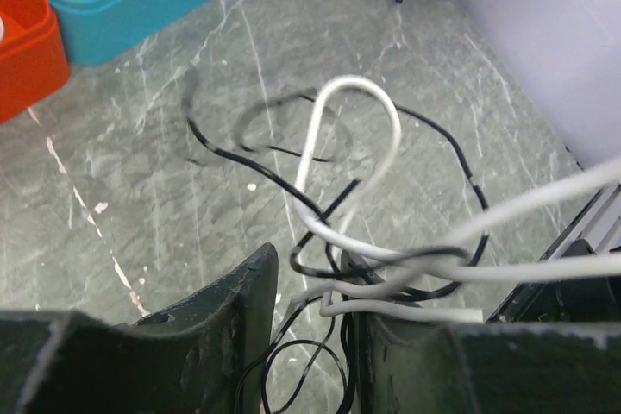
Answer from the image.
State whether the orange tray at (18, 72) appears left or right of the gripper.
left
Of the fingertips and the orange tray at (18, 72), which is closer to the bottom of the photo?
the fingertips
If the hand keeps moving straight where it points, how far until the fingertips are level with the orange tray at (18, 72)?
approximately 13.5 centimetres
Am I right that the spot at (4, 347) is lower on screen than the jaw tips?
yes
